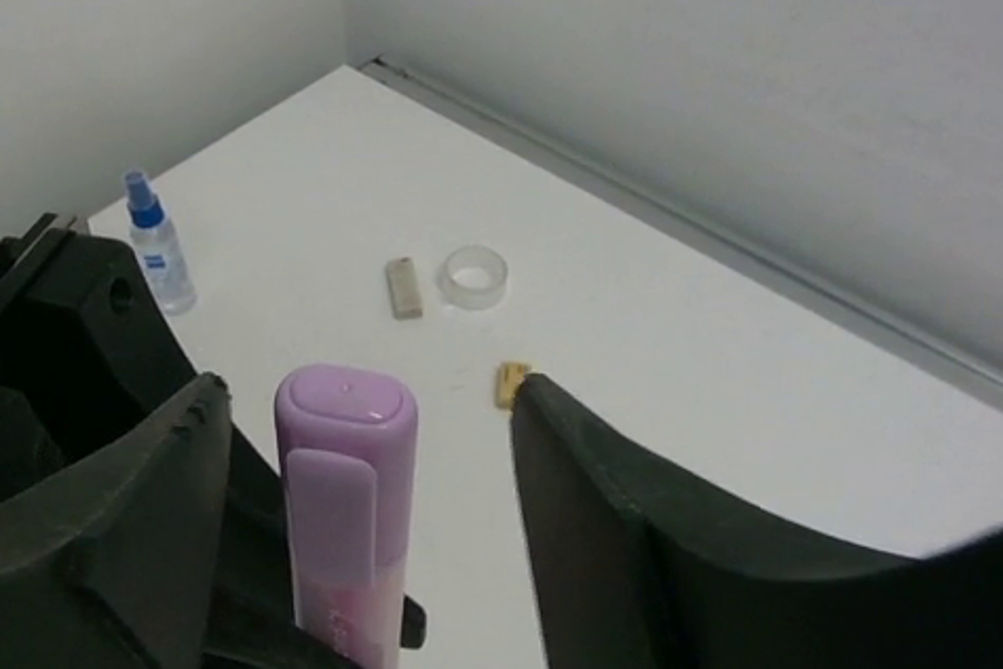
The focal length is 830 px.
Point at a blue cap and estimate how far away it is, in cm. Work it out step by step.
Pixel: (144, 205)
Edges: (138, 172), (149, 226)
Size in pixels = √((149 − 138)² + (226 − 172)²) = 55 px
Physical size ≈ 3.8 cm
Depth = focal length × physical size / size in pixels = 830 × 3.8 / 55 = 57.3 cm
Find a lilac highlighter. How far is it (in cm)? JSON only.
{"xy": [345, 418], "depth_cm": 13.4}
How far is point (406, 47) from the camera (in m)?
0.919
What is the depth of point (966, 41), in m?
0.520
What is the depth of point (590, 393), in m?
0.580
